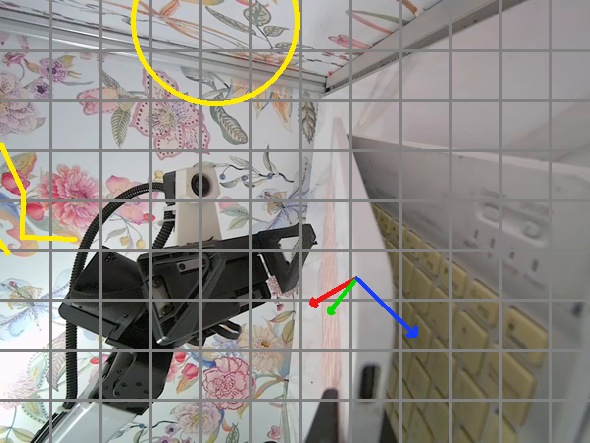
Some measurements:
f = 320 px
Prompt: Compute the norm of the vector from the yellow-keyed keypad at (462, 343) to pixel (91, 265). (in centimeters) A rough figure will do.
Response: Around 33 centimeters

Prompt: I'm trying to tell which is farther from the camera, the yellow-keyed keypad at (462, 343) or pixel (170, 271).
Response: Pixel (170, 271)

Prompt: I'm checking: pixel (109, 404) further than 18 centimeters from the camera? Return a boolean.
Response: True

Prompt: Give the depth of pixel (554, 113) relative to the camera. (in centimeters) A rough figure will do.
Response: Around 12 centimeters

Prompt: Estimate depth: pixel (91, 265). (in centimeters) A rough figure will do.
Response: Around 33 centimeters

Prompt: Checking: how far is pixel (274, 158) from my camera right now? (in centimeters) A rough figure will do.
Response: Around 77 centimeters

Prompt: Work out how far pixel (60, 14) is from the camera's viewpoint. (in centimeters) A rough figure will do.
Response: Around 61 centimeters

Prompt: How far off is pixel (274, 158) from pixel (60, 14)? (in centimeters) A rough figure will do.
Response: Around 41 centimeters

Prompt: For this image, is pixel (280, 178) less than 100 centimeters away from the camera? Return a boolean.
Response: True

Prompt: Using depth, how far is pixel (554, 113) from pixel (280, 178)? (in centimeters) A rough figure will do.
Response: Around 67 centimeters

